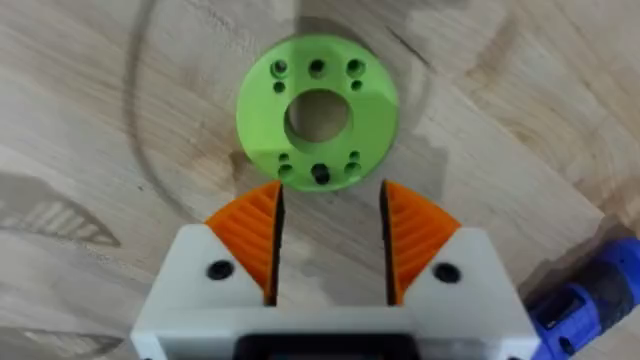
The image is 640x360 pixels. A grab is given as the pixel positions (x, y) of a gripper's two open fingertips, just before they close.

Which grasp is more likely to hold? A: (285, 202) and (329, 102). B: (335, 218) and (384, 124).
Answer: A

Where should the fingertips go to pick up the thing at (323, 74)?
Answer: [[222, 125], [311, 112]]

